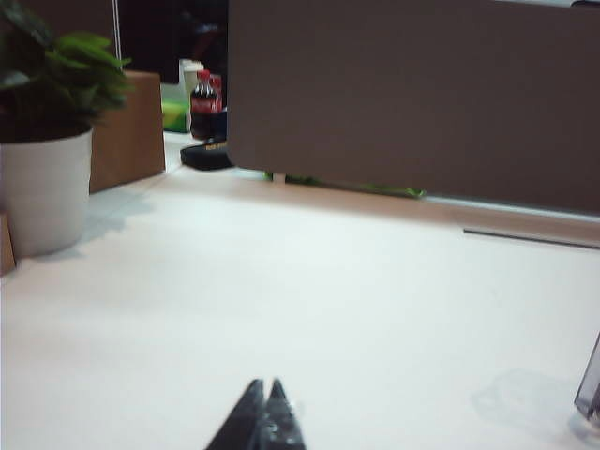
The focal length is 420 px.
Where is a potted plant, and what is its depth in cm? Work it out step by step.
Position in the image: (59, 82)
Edges: (64, 35), (64, 247)
Span in the image = 247 − 35 = 212 px
Real span ≈ 24.0 cm
Depth = focal length × real span ÷ span in the image = 420 × 24.0 ÷ 212 = 47.5 cm
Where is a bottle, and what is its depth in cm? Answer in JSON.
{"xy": [204, 105], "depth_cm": 104.8}
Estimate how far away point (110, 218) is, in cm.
61.1
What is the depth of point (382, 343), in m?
0.40
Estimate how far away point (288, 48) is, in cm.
73.3
